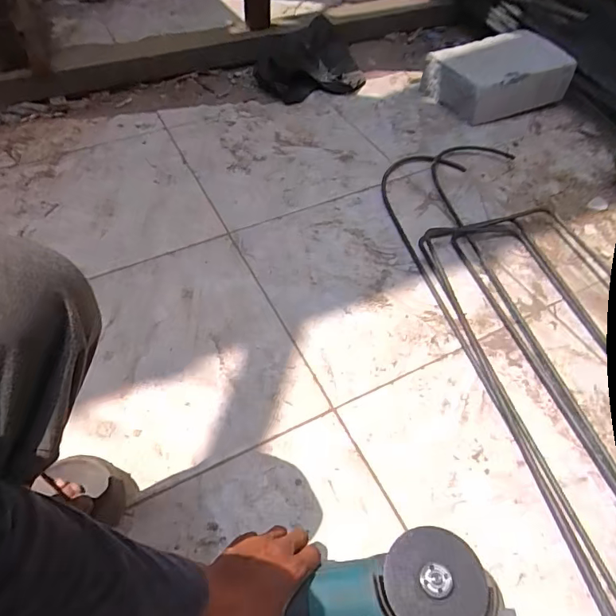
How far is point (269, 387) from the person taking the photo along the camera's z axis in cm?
65.8

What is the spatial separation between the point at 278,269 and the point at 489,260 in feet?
1.219

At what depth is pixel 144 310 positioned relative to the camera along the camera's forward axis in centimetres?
73.7

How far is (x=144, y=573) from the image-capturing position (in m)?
0.345

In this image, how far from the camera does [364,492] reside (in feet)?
1.884

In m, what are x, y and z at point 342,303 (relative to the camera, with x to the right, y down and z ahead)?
(0.056, -0.007, 0.752)

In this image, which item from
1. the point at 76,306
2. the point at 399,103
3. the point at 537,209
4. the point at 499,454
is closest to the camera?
the point at 76,306

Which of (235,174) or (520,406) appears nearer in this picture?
(520,406)

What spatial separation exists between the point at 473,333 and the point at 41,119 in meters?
1.088

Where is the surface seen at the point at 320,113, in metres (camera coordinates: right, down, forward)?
(0.030, -0.475, 1.128)

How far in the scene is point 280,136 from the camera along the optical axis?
1.059 m

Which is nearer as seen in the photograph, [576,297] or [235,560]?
[235,560]

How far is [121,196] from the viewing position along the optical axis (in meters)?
0.913

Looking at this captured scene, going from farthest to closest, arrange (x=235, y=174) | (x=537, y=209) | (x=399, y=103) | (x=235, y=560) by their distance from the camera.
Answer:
(x=399, y=103)
(x=235, y=174)
(x=537, y=209)
(x=235, y=560)

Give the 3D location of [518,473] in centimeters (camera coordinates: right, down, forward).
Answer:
(26.7, 20.9, 58.5)

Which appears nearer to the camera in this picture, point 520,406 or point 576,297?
point 520,406

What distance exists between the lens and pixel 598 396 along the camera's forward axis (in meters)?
0.660

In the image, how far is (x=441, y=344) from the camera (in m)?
0.711

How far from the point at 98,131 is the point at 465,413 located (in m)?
1.001

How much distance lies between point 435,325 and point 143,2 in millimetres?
1545

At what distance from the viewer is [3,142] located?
41.34 inches

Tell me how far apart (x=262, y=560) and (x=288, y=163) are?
2.553ft

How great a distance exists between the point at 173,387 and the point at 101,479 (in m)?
0.157
